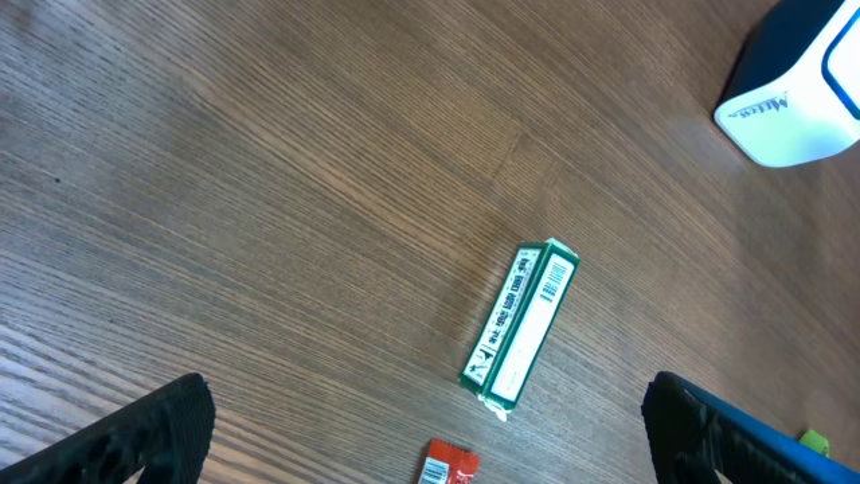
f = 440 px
<question>what's the forward distance to the green box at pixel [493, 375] from the fingertips along the approach axis
Answer in a sentence.</question>
<answer>The approach depth from the fingertips to the green box is about 10.9 centimeters.</answer>
<question>The red sachet: nearer than 44 centimeters to the end effector's fingertips?</question>
<answer>yes</answer>
<question>aim check on the green box, tolerance 5 centimeters</question>
<answer>no</answer>
<question>Distance from the jaw tips to the white barcode scanner along the approach axis? Answer in a sentence.</question>
<answer>The gripper's remaining advance to be level with the white barcode scanner is 24.7 centimeters.</answer>
<question>Which way, up or down in its own camera frame, should the end effector shift to point directly at the white barcode scanner? Answer in a sentence.</question>
<answer>To line up on the white barcode scanner, the camera view shows the gripper should go up.</answer>
<question>What's the left-right separation from the fingertips to the white barcode scanner? Answer in a sentence.</question>
<answer>Lining my fingers up with the white barcode scanner takes a sideways move of 25.4 centimeters right.</answer>
